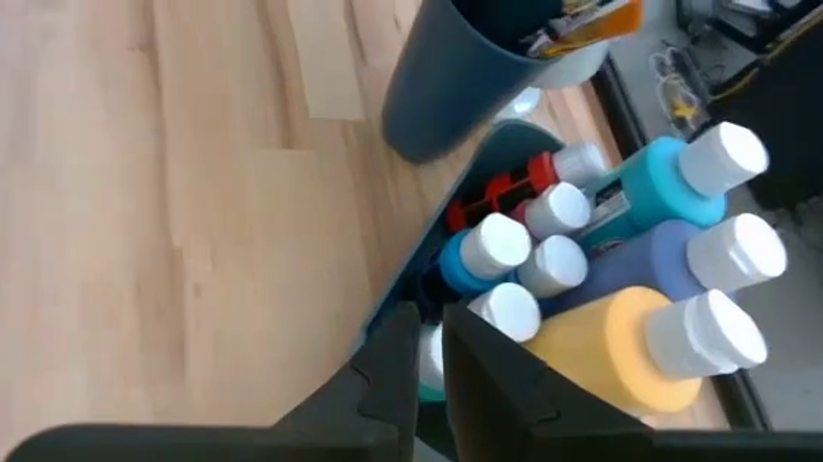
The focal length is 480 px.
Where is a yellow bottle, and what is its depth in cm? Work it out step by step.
Position in the image: (636, 345)
Edge pixels: (624, 290), (671, 411)
Size in the image = √((671 - 624)² + (411 - 290)²) = 130 px
Actual size ≈ 4.7 cm
Distance from the camera = focal length · actual size / size in the image = 480 · 4.7 / 130 = 17.4 cm
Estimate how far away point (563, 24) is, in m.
0.244
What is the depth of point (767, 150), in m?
1.975
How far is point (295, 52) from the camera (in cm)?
34.6
